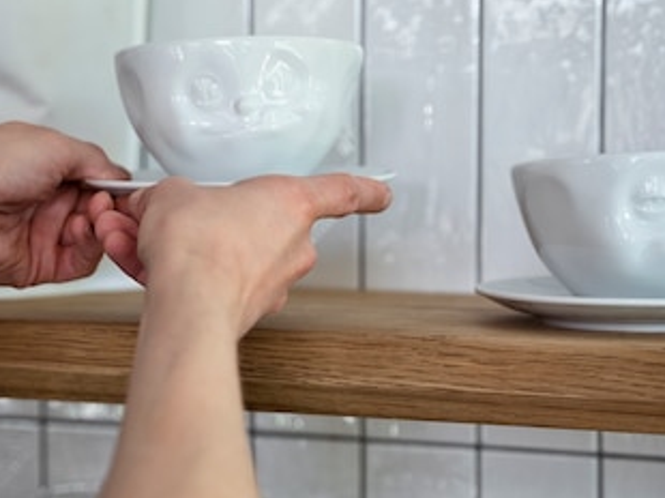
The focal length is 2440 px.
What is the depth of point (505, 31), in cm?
128.9
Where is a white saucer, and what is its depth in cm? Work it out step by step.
Position in the image: (157, 177)
Opposite edges: (84, 185), (393, 172)
Size in pixels = sqrt((393 - 84)^2 + (185 - 172)^2) = 309 px
Actual size ≈ 15.0 cm
Depth = focal length * actual size / size in pixels = 2440 * 15.0 / 309 = 118.4 cm
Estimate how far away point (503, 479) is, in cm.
130.8
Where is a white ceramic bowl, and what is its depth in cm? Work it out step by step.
Position in the image: (239, 101)
Opposite edges: (125, 106), (352, 97)
Size in pixels = sqrt((352 - 125)^2 + (106 - 97)^2) = 227 px
Actual size ≈ 10.3 cm
Depth = focal length * actual size / size in pixels = 2440 * 10.3 / 227 = 110.7 cm
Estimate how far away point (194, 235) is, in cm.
97.4
